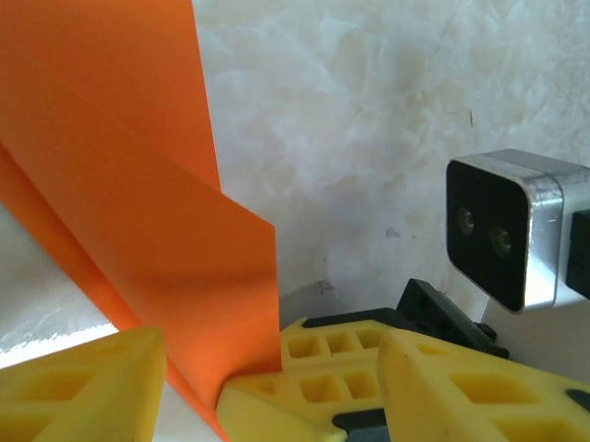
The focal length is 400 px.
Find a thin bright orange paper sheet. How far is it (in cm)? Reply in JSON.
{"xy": [79, 120], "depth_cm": 9.1}
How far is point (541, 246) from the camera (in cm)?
9.9
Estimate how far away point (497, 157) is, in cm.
12.0
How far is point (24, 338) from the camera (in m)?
0.105
